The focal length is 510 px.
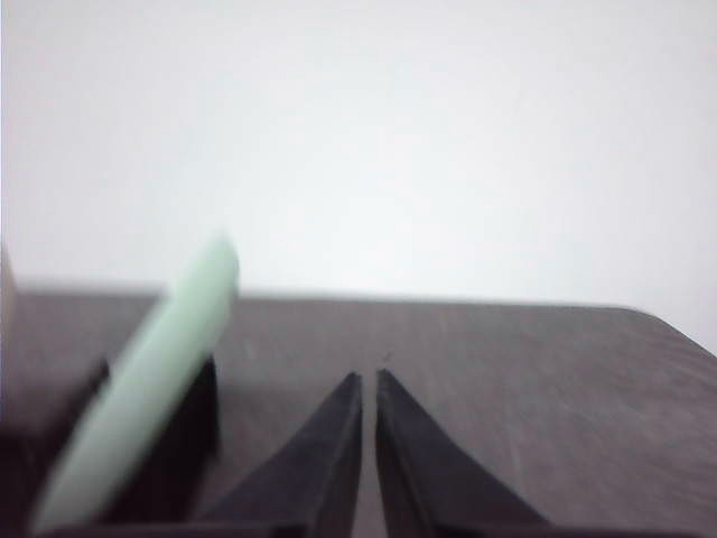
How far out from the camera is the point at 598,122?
0.678 m

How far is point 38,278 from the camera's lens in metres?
0.739

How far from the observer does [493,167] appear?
2.290 ft

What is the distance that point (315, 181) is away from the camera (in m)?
0.703

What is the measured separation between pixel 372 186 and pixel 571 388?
0.363 meters

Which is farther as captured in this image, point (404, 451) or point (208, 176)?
point (208, 176)

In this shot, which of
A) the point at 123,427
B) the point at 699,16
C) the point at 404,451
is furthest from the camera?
the point at 699,16

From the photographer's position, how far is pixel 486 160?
69.5 centimetres

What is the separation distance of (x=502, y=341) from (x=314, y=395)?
0.261 m

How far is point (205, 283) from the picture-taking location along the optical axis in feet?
0.900

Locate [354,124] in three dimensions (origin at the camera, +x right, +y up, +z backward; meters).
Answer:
(-0.018, 0.191, -0.678)

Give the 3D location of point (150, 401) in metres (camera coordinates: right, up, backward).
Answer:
(-0.105, -0.065, -0.246)

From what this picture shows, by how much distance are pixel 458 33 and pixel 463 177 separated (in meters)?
0.182

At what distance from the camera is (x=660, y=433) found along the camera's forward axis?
0.450m

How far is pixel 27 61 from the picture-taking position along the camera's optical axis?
0.644 m

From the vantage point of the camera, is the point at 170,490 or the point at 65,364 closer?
the point at 170,490

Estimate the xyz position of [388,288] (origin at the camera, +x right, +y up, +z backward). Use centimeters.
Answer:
(2.9, -3.1, -75.1)

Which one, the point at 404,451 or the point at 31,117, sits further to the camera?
the point at 31,117

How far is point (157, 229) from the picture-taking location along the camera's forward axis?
2.371 feet

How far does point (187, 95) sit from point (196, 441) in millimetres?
478

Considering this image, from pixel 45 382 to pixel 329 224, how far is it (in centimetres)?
38.8

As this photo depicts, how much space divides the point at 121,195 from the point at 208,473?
475mm

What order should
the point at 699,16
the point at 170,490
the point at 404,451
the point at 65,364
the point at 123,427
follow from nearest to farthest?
1. the point at 404,451
2. the point at 123,427
3. the point at 170,490
4. the point at 65,364
5. the point at 699,16
